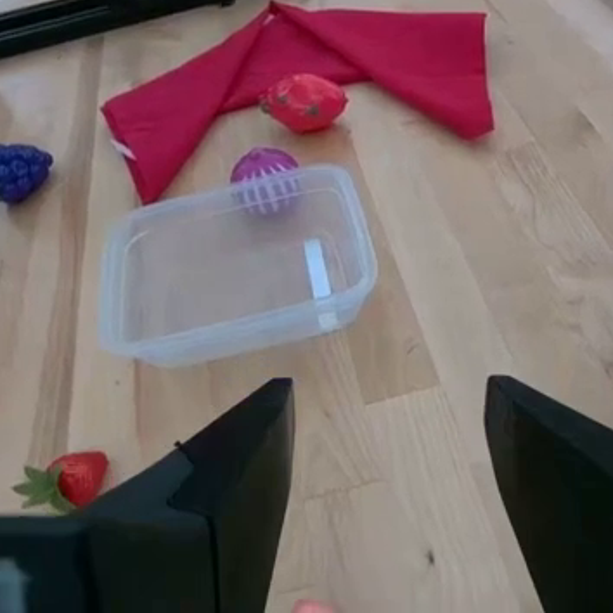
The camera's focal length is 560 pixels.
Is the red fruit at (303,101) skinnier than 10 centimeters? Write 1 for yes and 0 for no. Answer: 1
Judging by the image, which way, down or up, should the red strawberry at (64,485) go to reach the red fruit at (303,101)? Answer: up
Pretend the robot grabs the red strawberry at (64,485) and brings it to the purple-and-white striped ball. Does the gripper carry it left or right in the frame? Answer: right
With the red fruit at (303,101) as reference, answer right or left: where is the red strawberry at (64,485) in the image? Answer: left
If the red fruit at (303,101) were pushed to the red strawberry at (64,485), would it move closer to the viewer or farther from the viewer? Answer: closer
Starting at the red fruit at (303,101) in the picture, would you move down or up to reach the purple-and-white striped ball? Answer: down
